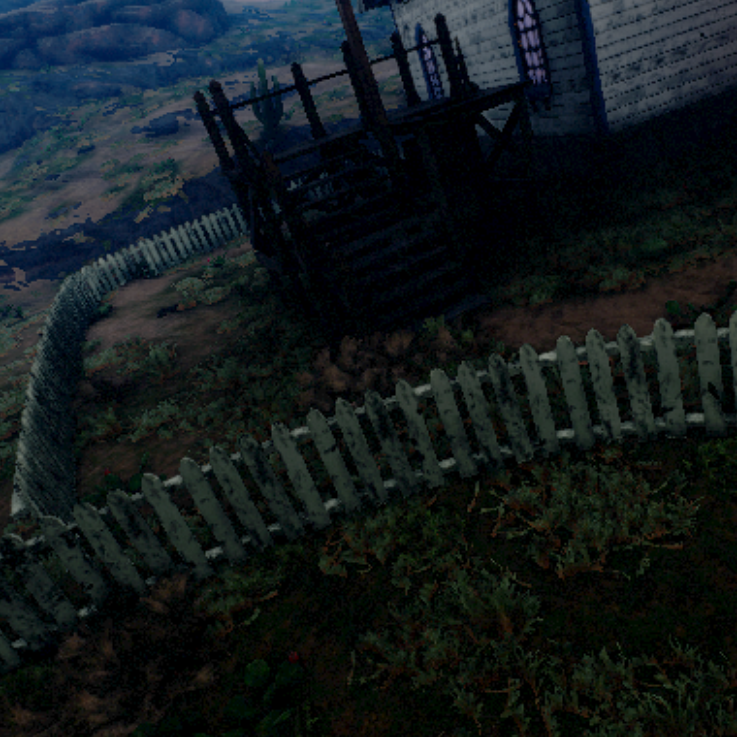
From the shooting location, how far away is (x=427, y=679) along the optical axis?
363 cm

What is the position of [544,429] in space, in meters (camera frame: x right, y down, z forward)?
(1.42, 0.49, 4.85)

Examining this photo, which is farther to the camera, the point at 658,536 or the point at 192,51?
the point at 192,51

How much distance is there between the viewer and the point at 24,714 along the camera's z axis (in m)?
4.14

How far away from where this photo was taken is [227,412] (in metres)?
7.86

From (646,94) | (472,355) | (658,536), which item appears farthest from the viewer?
(646,94)

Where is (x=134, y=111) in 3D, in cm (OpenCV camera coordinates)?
(-1164, -1306, 3280)

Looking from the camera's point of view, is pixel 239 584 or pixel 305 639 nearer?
pixel 305 639

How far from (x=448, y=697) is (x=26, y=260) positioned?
22936 mm

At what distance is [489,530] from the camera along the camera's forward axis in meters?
4.58

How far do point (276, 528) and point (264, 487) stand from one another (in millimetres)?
438

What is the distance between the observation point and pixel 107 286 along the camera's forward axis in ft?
54.9

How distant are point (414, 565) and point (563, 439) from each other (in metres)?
1.56

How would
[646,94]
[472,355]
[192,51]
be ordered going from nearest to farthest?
[472,355] → [646,94] → [192,51]

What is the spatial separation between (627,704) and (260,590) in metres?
2.80

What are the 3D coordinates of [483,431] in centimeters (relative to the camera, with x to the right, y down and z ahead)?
(94, 50, 491)

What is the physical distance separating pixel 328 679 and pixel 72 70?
43347 millimetres

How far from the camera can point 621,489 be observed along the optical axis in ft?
13.7

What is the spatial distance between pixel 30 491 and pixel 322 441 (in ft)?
8.68

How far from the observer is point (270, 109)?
21847 millimetres

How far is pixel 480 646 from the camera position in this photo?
368 centimetres

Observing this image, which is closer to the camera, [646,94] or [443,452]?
[443,452]

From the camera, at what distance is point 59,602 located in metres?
4.96
